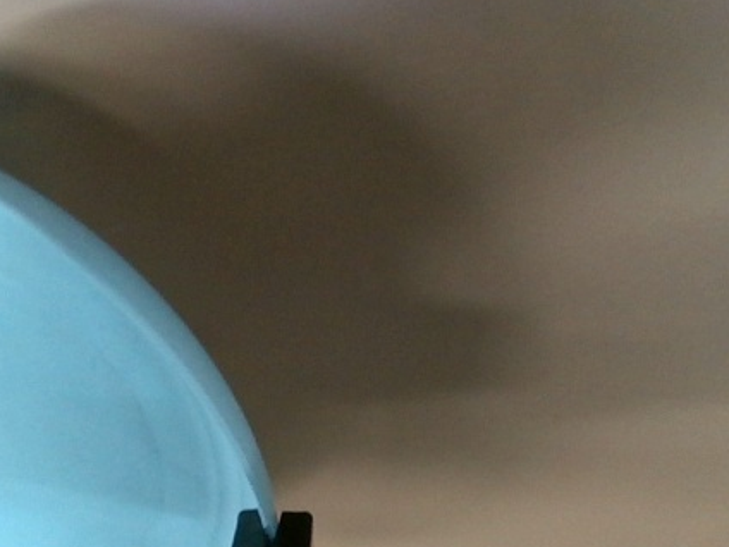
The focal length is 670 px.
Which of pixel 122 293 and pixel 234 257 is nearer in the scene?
pixel 122 293

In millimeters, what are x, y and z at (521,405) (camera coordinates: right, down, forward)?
(46, 39, 199)

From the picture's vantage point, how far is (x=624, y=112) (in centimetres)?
14.7

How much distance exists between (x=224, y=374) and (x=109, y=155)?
0.260 ft

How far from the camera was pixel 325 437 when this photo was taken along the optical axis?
0.735ft

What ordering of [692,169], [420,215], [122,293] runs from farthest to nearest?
[420,215] > [692,169] > [122,293]

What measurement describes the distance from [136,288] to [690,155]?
0.12 metres

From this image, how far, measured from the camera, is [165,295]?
0.20 meters

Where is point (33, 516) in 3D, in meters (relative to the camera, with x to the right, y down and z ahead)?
(-0.099, 0.073, 0.189)

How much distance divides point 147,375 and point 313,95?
0.08 m

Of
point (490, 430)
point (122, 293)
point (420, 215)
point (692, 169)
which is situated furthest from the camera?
point (490, 430)

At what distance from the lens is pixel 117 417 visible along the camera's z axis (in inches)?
6.58

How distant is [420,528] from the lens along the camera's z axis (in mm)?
242

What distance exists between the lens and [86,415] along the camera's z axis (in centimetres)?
16.9

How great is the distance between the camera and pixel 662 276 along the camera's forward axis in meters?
0.17

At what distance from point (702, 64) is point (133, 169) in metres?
0.14

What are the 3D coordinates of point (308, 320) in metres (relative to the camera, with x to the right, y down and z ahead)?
(-0.017, 0.014, 0.197)

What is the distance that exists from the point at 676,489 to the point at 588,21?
14.3cm

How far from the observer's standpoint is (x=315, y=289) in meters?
0.19

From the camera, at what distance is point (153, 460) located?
172 millimetres

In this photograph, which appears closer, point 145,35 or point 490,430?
point 145,35

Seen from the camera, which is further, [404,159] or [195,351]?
[404,159]

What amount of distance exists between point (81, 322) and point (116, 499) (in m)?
0.06
